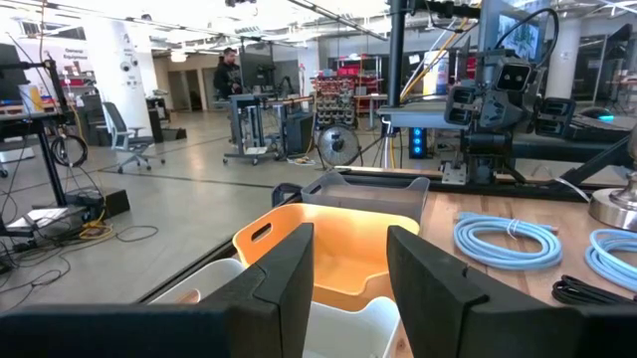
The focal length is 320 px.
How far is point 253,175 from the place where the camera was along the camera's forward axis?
3995mm

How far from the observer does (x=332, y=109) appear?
4.329 metres

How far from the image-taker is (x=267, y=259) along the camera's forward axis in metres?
0.079

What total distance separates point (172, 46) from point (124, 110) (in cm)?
143.0

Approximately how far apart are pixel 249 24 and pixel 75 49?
2551mm

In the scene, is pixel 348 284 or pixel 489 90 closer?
pixel 348 284

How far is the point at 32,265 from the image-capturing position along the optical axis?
8.199 ft

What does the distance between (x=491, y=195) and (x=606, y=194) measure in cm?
16.9

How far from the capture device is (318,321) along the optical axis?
279 mm

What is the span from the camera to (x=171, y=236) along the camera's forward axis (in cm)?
273.8

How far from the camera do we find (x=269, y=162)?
4.539 m

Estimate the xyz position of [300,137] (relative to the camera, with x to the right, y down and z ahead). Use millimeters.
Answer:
(-311, -663, 4714)

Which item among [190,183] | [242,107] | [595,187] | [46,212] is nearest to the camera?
[595,187]

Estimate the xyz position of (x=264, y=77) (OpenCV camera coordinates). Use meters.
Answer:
(-0.933, -1.733, 5.259)

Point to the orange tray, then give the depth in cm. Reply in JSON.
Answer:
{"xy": [328, 248], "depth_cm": 45.7}

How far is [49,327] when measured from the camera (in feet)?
0.119

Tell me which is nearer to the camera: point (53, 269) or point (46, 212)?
point (53, 269)

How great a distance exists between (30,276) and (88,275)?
0.470m
